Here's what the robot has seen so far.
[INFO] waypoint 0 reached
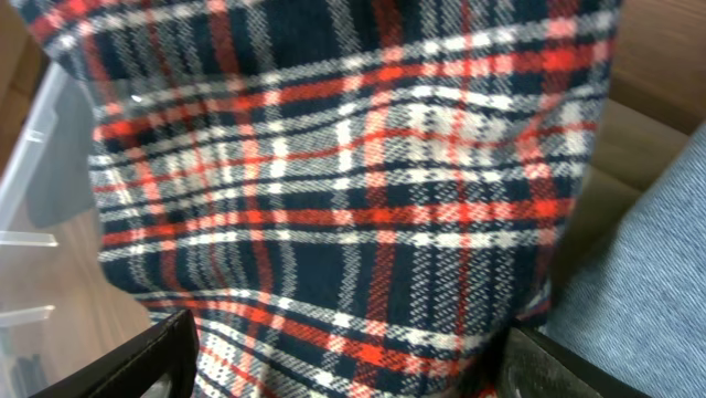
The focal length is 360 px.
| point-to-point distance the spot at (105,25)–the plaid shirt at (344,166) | 7.9 centimeters |
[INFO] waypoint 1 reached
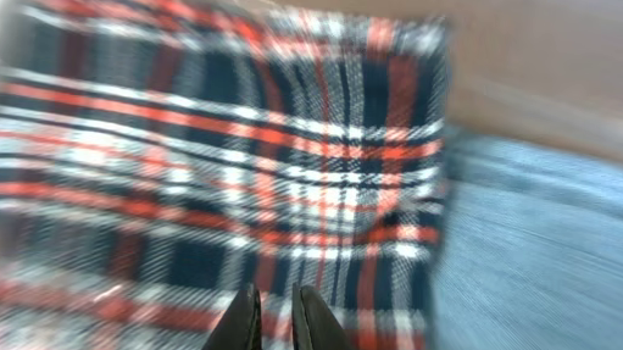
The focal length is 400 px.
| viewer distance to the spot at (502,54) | 21.9 centimeters |
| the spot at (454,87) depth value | 21.9 centimeters |
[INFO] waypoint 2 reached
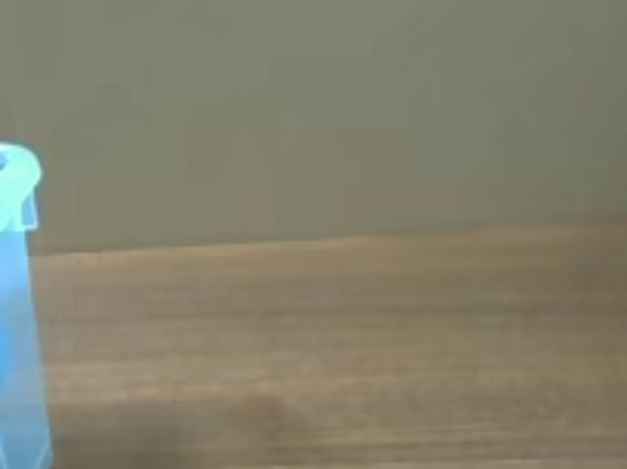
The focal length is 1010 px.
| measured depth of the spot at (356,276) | 58.6 centimeters |
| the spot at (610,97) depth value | 60.1 centimeters |
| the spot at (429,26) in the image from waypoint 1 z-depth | 22.5 centimeters |
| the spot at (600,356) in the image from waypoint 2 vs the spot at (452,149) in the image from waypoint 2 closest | the spot at (600,356) in the image from waypoint 2 |
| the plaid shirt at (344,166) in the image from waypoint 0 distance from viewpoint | 9.7 centimeters |
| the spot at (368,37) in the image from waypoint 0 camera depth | 9.1 centimeters |
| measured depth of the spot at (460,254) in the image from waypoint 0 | 8.4 centimeters |
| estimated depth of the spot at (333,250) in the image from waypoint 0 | 10.1 centimeters |
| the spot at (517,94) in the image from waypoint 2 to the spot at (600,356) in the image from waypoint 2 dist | 18.8 centimeters |
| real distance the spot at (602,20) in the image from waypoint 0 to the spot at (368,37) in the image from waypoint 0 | 5.1 centimeters |
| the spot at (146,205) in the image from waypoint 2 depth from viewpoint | 64.6 centimeters |
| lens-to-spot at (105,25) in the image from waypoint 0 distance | 10.1 centimeters |
